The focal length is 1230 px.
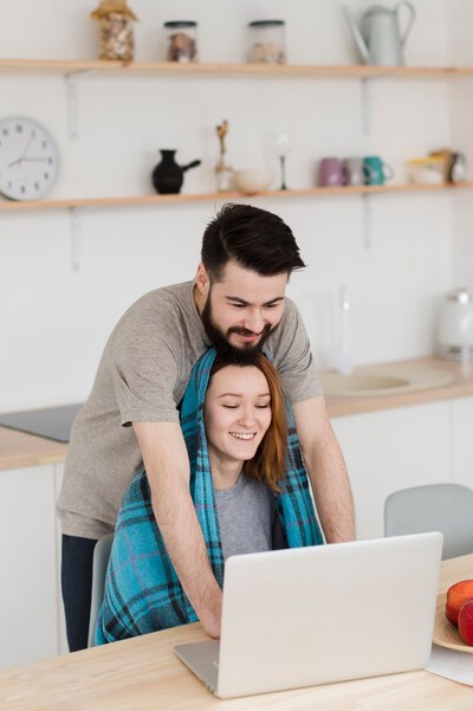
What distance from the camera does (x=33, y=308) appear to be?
11.2 feet

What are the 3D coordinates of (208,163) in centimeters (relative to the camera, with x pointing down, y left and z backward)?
(-57, 8, -370)

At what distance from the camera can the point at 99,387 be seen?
2285 millimetres

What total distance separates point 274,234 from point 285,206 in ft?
6.23

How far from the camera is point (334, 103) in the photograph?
397 cm

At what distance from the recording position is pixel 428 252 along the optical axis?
428 cm

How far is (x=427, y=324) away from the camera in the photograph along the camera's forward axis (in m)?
4.32

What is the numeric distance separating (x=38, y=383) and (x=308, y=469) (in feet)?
4.41

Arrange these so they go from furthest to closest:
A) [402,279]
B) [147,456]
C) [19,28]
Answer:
[402,279] > [19,28] > [147,456]

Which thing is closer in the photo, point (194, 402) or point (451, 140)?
point (194, 402)

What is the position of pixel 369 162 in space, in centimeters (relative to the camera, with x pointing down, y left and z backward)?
(-62, -43, -398)

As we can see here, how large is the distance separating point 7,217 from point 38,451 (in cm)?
77

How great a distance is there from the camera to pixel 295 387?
2.28 metres

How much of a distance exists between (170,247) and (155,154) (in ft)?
0.92

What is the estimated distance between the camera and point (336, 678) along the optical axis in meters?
1.75

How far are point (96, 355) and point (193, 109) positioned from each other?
0.79 meters

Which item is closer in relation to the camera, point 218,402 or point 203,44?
point 218,402

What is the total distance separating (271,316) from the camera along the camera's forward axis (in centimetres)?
204

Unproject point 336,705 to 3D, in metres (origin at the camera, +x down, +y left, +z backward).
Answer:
(0.48, -0.14, -1.68)

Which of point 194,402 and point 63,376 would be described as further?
point 63,376

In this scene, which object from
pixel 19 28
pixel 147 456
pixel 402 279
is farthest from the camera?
pixel 402 279

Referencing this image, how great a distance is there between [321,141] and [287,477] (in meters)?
1.96

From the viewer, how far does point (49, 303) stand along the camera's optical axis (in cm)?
345
